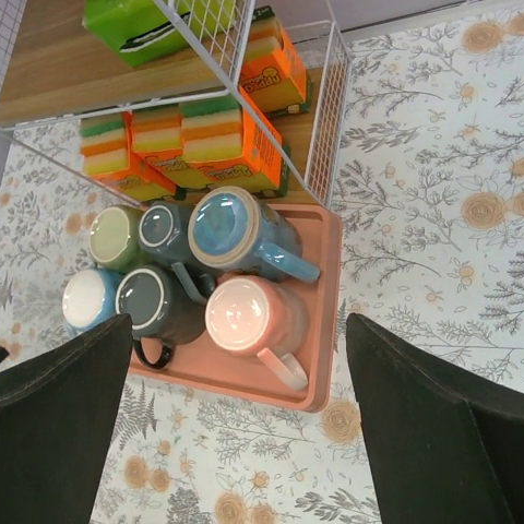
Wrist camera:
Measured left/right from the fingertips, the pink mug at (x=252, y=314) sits 1 cm right.
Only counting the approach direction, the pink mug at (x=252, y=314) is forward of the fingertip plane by 15 cm.
